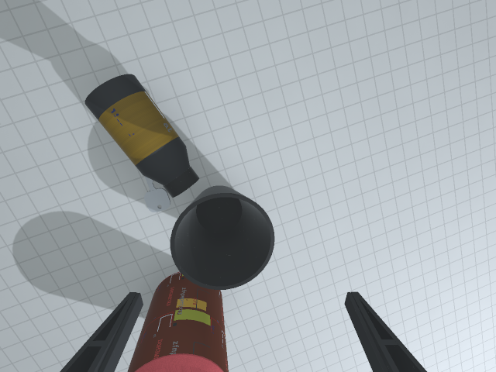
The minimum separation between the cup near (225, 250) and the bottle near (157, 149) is 1.0 centimeters.
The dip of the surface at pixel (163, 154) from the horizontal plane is 15°.
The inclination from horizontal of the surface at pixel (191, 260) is 82°.
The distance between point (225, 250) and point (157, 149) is 10.7 centimeters.
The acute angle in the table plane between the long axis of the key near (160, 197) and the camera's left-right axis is 75°.
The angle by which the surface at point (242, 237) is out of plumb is 8°.
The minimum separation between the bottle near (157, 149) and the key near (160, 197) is 0.8 centimeters.
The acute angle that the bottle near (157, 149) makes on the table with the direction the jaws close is 56°.
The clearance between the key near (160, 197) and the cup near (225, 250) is 2.2 centimeters.
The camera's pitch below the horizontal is 75°.
